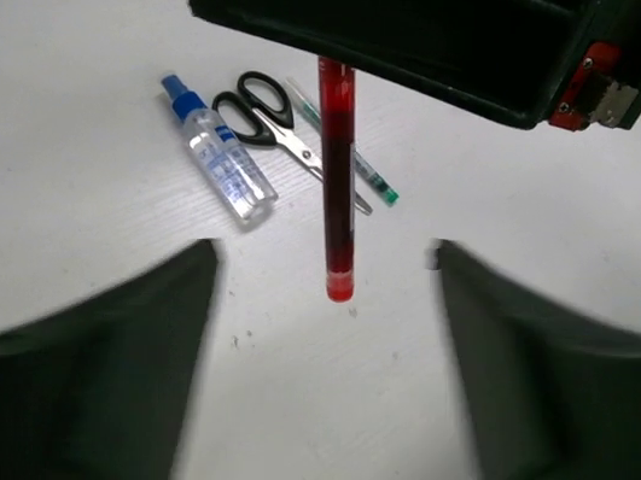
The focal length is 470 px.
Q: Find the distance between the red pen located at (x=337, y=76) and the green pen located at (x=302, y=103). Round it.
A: 29 centimeters
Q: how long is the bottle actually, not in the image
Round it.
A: That's around 13 centimeters.
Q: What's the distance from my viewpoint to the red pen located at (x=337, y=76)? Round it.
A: The depth is 12 centimeters.
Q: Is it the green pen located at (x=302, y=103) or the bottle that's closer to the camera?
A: The bottle is closer to the camera.
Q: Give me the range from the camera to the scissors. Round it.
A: It's roughly 39 centimeters from the lens.
